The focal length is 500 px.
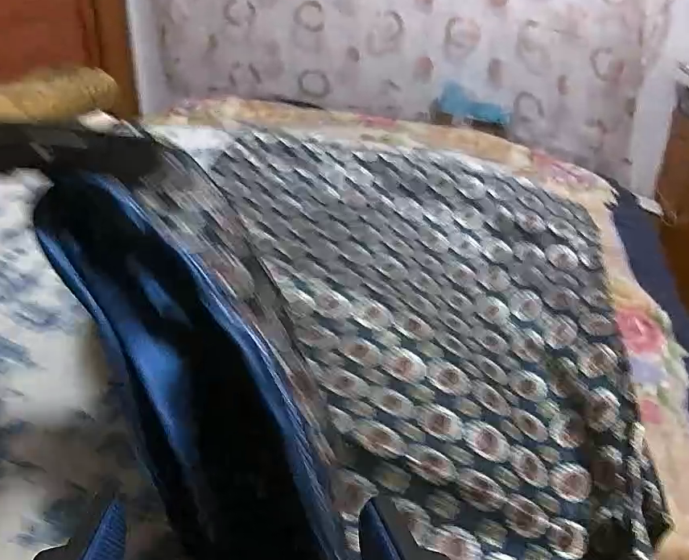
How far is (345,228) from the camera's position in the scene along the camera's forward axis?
29.9 cm

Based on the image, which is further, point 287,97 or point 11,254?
point 287,97

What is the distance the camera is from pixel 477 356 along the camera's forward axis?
218 millimetres

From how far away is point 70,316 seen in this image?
0.777 ft

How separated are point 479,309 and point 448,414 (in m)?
0.073

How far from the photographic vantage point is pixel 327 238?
291mm

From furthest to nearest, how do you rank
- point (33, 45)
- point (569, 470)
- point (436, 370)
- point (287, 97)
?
point (287, 97) → point (33, 45) → point (436, 370) → point (569, 470)

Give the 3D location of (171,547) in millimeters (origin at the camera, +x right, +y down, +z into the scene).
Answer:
(-58, 92, 145)

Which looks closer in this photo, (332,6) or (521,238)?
(521,238)

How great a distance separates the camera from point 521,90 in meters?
1.934

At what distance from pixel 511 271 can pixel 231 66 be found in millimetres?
2252

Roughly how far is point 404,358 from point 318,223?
0.119 meters

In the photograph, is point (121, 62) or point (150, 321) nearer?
point (150, 321)

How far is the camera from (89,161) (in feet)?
0.457

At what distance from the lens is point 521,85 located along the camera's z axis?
6.313 ft

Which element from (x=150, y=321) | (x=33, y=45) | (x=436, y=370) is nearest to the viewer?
(x=150, y=321)

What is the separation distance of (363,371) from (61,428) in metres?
0.131

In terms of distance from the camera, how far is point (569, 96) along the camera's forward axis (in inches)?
73.60

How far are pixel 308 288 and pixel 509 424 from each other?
0.384 feet

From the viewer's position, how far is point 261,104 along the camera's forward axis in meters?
1.554

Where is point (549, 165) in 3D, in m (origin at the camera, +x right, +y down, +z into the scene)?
(0.625, -0.361, 1.387)

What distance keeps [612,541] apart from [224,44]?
94.85 inches

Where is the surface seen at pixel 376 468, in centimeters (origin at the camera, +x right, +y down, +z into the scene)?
(1.3, 6.6, 16.7)
